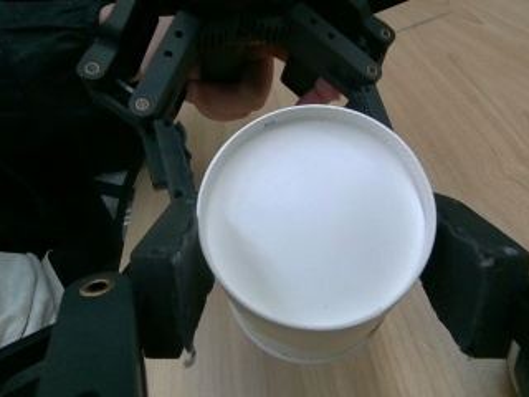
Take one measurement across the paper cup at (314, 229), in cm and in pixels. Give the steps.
Actual size ≈ 5.0 cm
Edges: (216, 279), (423, 175)
Size in pixels = √((423 - 216)² + (279 - 175)²) = 232 px
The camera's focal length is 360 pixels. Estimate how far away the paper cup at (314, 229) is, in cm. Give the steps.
Distance from the camera = focal length × actual size / size in pixels = 360 × 5.0 / 232 = 7.8 cm
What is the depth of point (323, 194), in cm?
8.1
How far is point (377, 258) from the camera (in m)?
0.076
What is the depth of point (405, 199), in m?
0.080
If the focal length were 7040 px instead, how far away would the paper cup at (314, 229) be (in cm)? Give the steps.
Distance from the camera = focal length × actual size / size in pixels = 7040 × 5.0 / 232 = 151.7 cm
